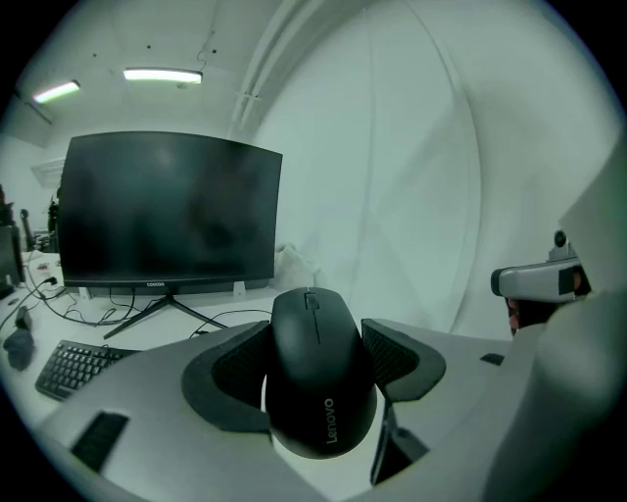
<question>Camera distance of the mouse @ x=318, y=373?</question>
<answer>approx. 0.076 metres</answer>
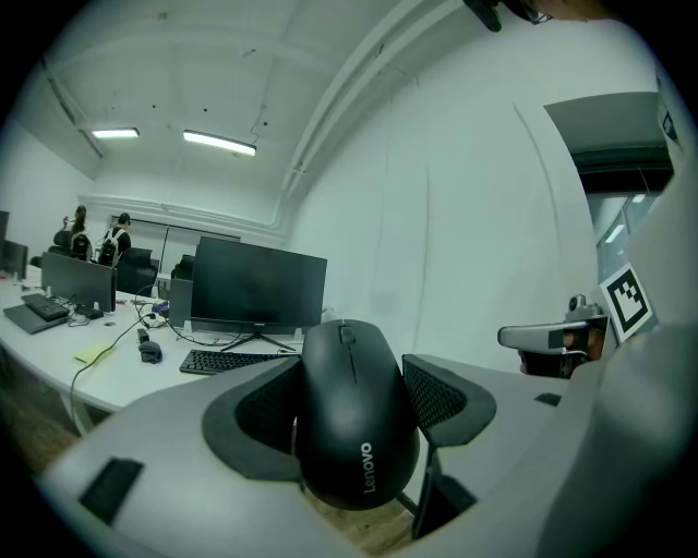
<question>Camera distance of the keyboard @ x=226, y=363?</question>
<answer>approx. 0.434 metres</answer>
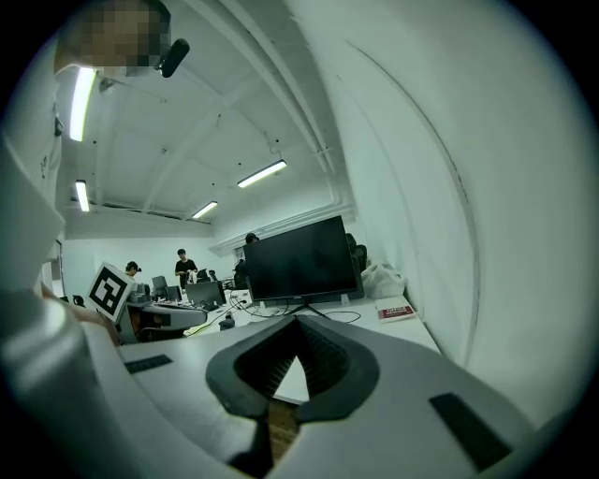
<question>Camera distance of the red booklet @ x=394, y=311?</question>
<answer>approx. 0.447 metres</answer>
